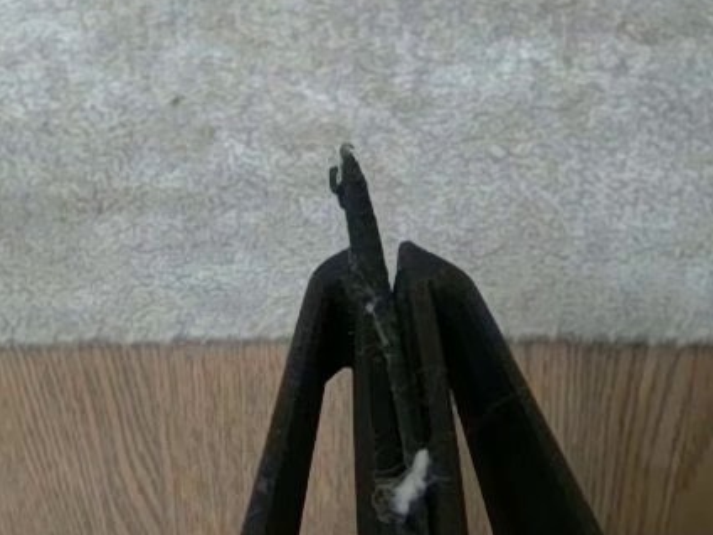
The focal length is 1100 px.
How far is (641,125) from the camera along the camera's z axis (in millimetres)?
464

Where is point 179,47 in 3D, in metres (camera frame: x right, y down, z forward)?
(-0.074, -0.090, 0.453)

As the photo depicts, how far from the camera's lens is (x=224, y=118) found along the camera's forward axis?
46.3 cm

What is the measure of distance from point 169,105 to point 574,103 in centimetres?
16.9

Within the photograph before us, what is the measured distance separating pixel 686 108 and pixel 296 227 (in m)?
0.17

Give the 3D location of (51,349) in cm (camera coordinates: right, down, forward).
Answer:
(-14.6, 3.9, 50.9)

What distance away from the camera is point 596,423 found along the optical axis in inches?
20.89

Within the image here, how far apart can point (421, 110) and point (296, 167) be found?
58mm

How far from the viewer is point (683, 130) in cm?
46.4

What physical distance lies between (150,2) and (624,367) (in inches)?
10.67

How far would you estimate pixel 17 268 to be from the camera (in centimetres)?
48.6

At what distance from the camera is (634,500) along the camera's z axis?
0.55m

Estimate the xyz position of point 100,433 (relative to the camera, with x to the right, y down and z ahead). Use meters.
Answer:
(-0.127, 0.082, 0.525)

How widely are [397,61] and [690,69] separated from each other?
0.12m

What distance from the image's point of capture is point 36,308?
49.3cm

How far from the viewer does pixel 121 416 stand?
52.3 centimetres

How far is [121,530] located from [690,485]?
0.939ft

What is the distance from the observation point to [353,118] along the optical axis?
1.522ft
